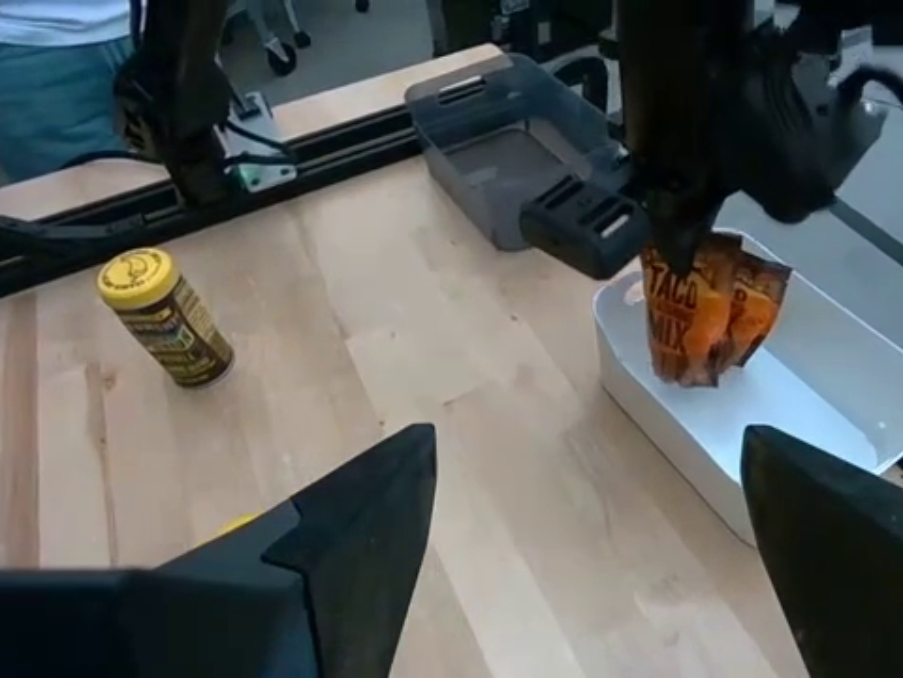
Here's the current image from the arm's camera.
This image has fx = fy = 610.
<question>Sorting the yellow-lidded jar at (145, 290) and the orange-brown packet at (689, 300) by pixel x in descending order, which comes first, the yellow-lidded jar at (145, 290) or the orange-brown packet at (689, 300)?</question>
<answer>The orange-brown packet.</answer>
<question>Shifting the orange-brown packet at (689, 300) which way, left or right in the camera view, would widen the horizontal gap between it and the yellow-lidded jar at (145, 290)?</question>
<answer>Right.</answer>
